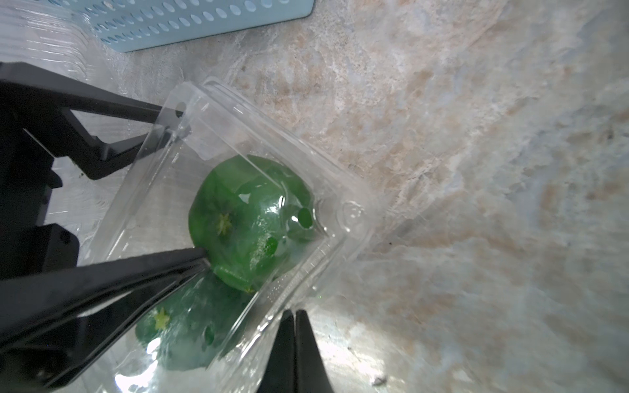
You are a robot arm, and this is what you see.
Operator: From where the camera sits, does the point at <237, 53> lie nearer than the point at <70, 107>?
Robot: nope
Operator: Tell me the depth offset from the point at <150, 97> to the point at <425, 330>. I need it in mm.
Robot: -113 millimeters
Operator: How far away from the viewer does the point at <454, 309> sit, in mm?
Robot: 129 millimeters
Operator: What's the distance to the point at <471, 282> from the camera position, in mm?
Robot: 128 millimeters
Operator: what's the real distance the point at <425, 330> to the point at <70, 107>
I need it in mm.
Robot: 234 millimeters
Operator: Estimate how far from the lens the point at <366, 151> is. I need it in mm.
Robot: 156 millimeters
